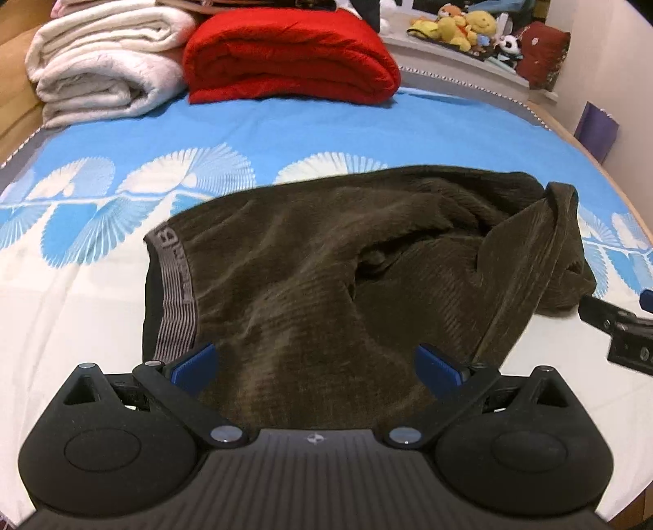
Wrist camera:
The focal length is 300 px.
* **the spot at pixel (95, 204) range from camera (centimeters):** 41.2
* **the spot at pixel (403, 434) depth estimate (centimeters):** 6.1
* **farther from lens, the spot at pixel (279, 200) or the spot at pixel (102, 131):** spot at pixel (102, 131)
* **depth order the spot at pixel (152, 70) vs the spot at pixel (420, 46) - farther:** spot at pixel (420, 46)
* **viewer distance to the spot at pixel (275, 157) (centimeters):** 50.5
